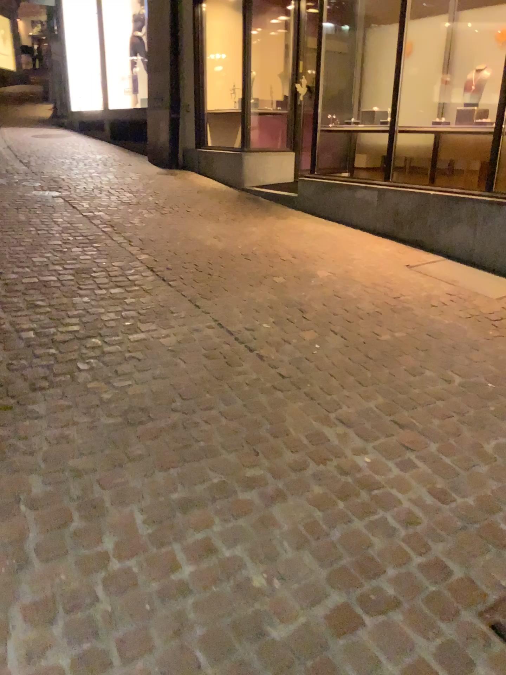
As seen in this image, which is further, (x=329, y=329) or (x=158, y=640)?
(x=329, y=329)

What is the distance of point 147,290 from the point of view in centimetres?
363

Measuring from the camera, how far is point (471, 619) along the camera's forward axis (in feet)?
5.00

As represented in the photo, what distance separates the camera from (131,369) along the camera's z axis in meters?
2.63

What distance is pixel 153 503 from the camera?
182 cm

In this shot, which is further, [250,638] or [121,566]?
[121,566]

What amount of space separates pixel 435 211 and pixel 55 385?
376 cm

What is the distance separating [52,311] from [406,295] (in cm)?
230

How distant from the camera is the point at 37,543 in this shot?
64.2 inches

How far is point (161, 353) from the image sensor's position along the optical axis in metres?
2.81

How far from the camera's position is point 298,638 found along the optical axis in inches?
55.2

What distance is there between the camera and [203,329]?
3.13 m

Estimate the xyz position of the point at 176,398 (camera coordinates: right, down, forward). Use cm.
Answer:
(-33, 30, 243)

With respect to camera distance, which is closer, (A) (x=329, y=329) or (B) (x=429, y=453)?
(B) (x=429, y=453)

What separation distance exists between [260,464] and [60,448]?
73 centimetres

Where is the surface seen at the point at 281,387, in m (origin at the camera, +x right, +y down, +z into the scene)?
(0.14, 0.27, 2.60)

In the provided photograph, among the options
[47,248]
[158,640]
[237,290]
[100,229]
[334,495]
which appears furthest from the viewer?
[100,229]

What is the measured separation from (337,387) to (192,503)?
104cm

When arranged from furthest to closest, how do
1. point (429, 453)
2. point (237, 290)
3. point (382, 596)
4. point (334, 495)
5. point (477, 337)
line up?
point (237, 290) → point (477, 337) → point (429, 453) → point (334, 495) → point (382, 596)

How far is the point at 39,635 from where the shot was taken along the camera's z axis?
136cm

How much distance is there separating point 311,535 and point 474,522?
0.57 meters

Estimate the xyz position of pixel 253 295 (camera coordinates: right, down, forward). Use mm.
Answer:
(7, -229, 3682)

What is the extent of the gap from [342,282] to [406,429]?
1.87 meters
